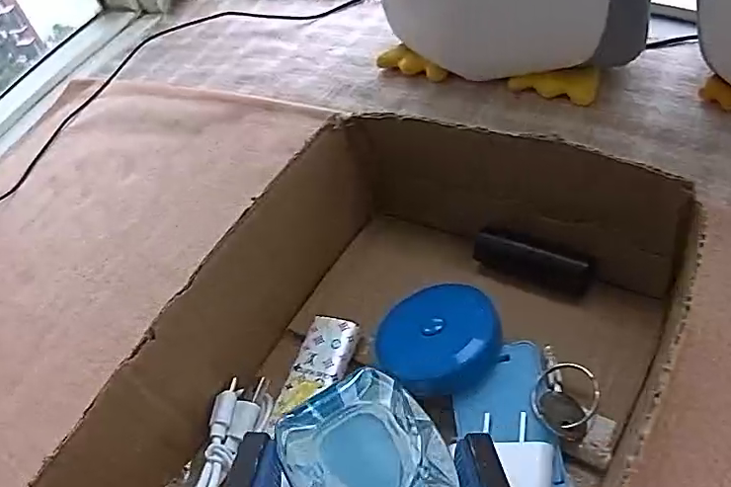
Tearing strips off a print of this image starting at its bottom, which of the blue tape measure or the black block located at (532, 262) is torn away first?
The blue tape measure.
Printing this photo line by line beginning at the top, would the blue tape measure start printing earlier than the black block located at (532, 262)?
No.
